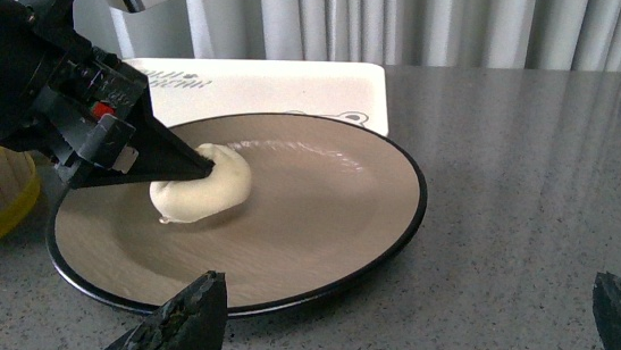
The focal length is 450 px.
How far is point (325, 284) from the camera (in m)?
0.215
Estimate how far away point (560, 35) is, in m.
0.686
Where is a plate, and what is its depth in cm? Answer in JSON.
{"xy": [336, 201], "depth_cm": 31.9}
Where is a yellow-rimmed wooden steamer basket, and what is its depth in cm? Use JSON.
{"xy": [18, 177], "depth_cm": 33.0}
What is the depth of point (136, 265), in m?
0.235
